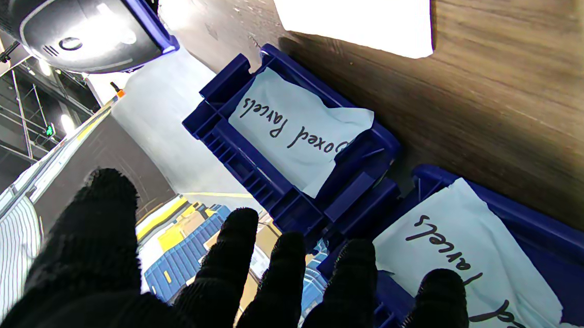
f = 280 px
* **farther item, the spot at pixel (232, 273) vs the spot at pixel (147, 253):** The spot at pixel (147, 253)
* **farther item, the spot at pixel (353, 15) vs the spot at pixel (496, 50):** The spot at pixel (353, 15)
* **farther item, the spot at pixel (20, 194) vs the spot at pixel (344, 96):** The spot at pixel (20, 194)
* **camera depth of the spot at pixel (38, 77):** 3.896 meters
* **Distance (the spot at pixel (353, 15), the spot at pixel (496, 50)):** 0.078 meters
